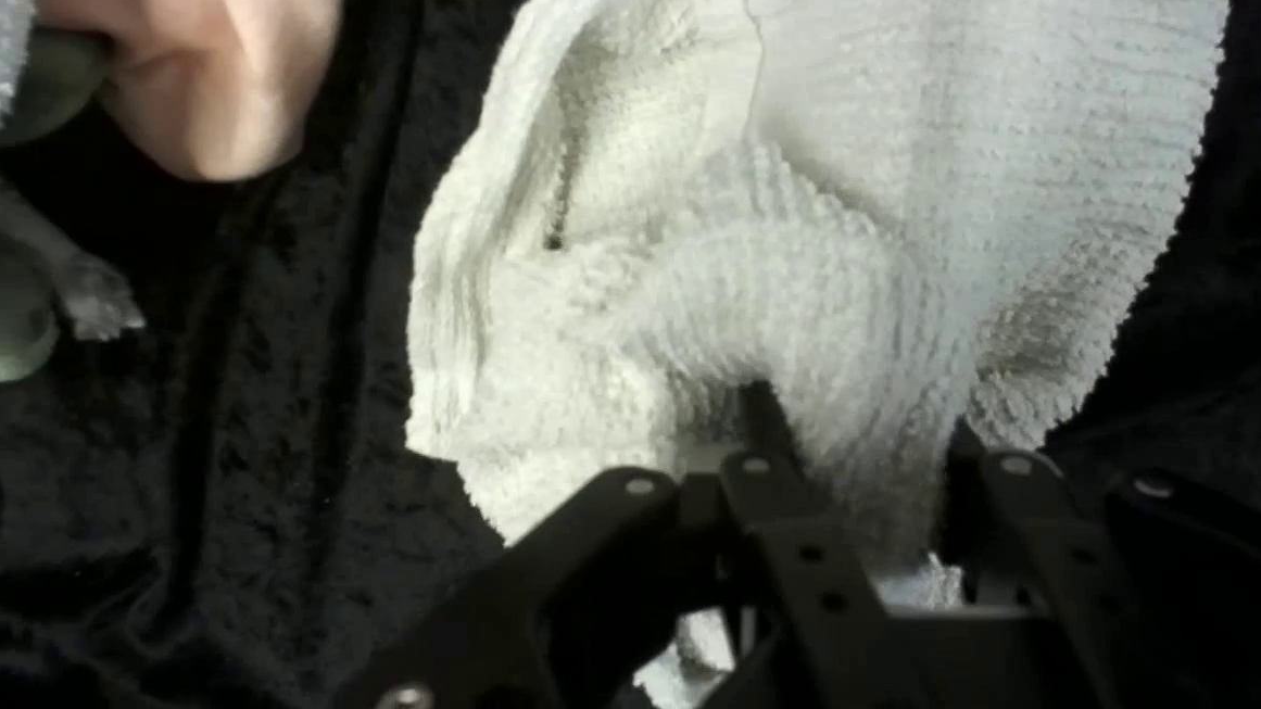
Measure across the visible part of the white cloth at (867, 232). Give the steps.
Real span ≈ 13.0 cm
Endpoints: (453, 165), (1143, 278)
Span in the image = √((1143 - 453)² + (278 - 165)²) = 699 px
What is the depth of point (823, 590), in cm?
9.0
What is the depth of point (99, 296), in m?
0.23
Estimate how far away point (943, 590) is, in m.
0.14
